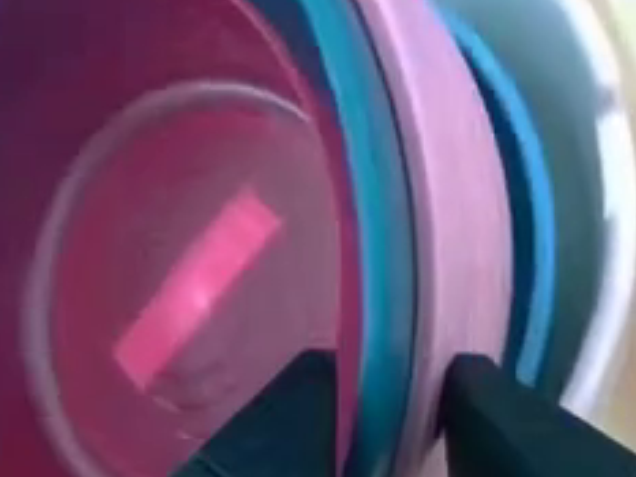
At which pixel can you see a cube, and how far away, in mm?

can't see any cube

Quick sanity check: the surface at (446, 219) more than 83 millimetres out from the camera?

yes

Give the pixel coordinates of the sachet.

sachet not found

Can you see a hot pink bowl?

yes

